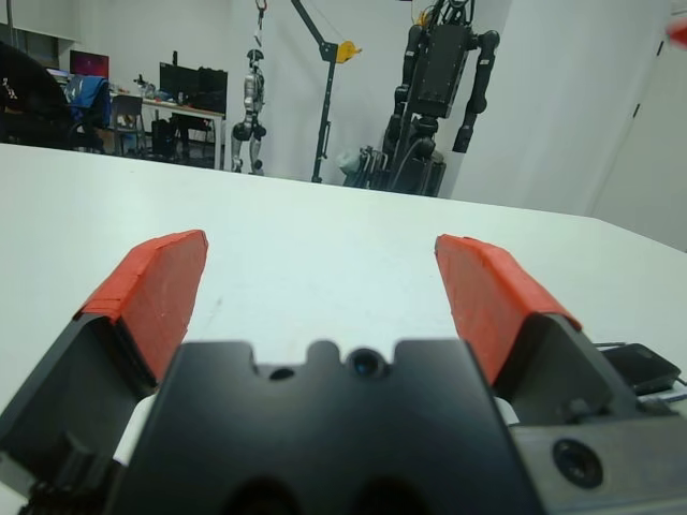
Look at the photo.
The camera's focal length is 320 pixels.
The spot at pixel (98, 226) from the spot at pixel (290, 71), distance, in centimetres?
302.7 centimetres

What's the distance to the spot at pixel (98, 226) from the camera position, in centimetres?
It's roughly 32.8 centimetres from the lens.

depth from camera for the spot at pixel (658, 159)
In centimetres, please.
It's 229.6 centimetres away.

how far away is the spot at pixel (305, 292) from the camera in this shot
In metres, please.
The depth is 0.267 metres.

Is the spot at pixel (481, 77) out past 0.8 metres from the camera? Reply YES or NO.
YES

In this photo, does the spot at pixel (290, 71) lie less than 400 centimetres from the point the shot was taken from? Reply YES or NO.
YES

